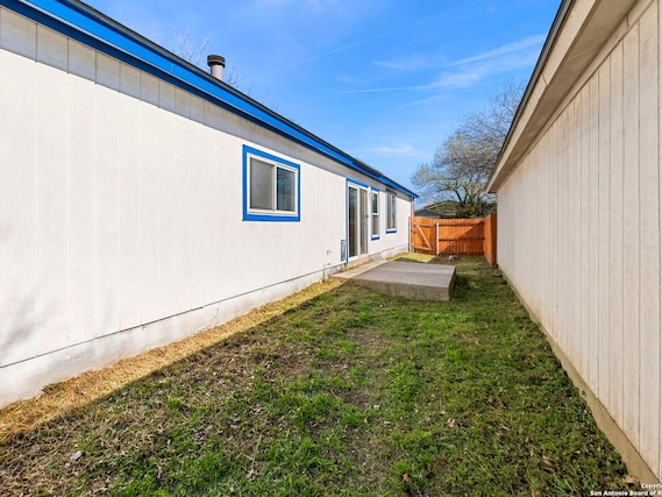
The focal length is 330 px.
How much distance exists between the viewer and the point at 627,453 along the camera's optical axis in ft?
5.74

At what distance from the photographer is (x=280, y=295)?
573 cm

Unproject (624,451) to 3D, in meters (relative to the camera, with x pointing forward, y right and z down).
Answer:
(1.79, 1.51, 1.05)

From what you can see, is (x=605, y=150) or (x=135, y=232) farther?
(x=135, y=232)

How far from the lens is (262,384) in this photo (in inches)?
107

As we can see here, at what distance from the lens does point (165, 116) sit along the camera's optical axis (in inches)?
136

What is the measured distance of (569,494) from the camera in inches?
63.4

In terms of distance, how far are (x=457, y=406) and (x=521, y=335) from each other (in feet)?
6.67

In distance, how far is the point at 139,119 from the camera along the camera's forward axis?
3.16 m

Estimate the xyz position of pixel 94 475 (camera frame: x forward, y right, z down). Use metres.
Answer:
(1.69, -1.24, 1.19)

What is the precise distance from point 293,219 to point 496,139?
18.0 metres

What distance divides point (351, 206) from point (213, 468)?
798 centimetres

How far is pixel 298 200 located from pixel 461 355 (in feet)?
13.0

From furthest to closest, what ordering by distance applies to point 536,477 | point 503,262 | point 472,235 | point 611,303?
point 472,235, point 503,262, point 611,303, point 536,477

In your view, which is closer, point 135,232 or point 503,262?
point 135,232

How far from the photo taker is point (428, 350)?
3.52m

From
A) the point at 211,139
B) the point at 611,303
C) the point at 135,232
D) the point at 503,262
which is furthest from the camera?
the point at 503,262

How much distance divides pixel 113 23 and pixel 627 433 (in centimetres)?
453

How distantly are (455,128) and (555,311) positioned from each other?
69.8ft

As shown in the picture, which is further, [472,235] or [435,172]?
[435,172]

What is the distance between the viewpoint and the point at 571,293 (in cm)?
288

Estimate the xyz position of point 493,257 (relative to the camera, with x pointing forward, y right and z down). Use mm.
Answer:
(10783, 5138, 297)

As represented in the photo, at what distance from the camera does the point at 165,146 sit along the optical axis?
3.44 meters
